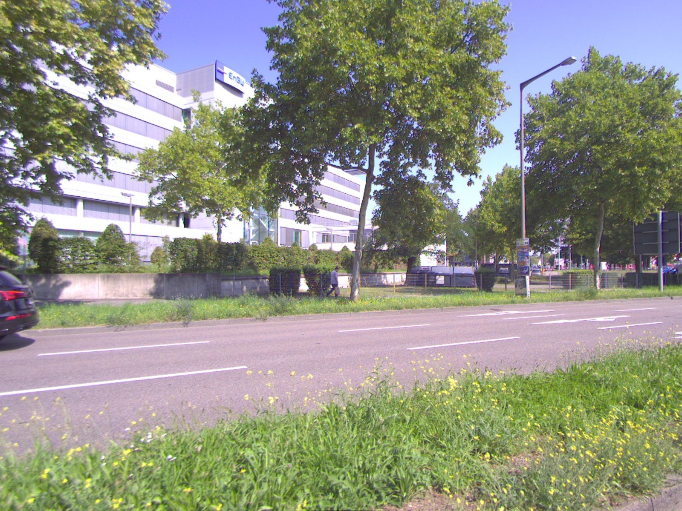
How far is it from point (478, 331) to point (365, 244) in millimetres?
28550

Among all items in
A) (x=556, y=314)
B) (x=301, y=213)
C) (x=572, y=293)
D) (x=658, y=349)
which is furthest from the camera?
(x=572, y=293)

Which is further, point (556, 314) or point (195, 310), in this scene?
point (556, 314)

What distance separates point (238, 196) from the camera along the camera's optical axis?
3311 centimetres

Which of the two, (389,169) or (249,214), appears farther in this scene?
(249,214)

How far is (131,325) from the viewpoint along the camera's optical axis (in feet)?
35.8

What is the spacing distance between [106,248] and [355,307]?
13.5 m

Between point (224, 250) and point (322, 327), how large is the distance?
54.6 feet

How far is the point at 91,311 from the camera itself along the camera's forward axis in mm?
11142

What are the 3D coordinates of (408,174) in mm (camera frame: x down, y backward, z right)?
(-3316, -17866, 2883)

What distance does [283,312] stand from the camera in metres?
13.0

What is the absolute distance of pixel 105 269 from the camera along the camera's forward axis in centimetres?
2034

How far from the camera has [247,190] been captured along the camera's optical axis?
37769 mm

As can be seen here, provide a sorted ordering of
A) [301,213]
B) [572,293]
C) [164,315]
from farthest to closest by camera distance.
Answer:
[572,293] > [301,213] > [164,315]

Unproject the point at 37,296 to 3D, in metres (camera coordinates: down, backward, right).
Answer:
(0.76, -8.09, -5.79)

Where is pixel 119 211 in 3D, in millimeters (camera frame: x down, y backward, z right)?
(-5502, -54546, -28566)

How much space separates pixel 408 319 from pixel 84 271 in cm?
1604

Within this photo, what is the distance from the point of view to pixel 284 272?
2459 cm

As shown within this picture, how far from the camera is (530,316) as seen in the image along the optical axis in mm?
12580

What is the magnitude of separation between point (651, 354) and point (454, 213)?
31.3 meters

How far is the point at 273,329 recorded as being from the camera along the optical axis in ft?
32.9

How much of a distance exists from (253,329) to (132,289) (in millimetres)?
13435
